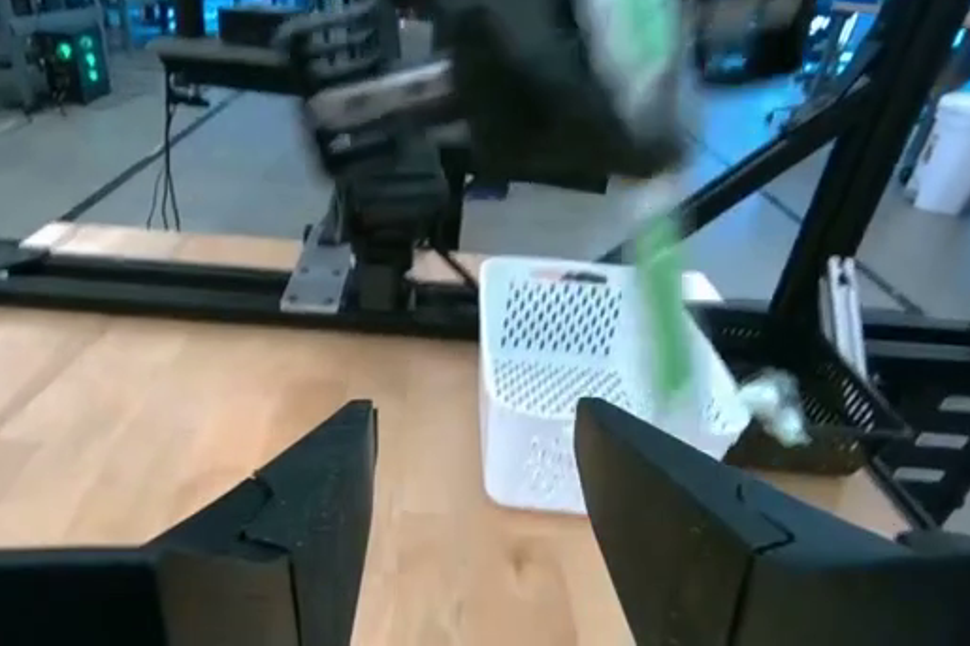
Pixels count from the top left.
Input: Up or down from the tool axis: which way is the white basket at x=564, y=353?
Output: Down
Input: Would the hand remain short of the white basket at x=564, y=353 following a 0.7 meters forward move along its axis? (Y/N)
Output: N
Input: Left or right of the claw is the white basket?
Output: Right!
